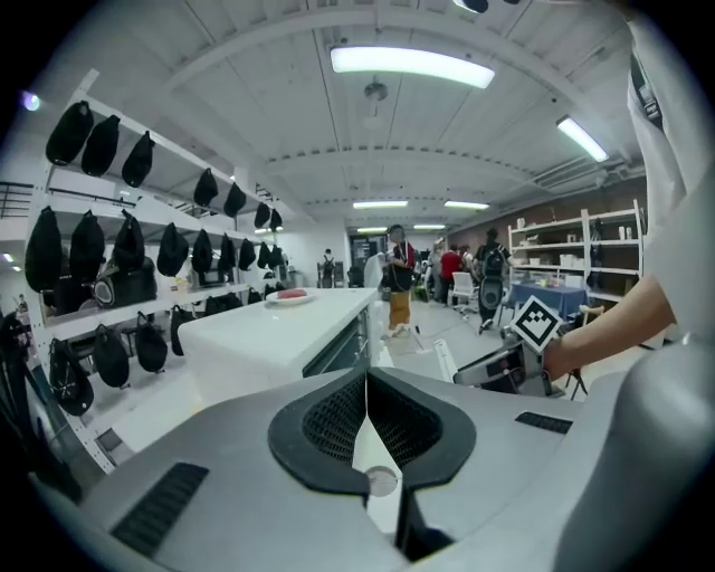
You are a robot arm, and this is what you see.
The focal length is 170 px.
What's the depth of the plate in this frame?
32 cm
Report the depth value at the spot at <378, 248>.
537 cm
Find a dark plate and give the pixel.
not in the image
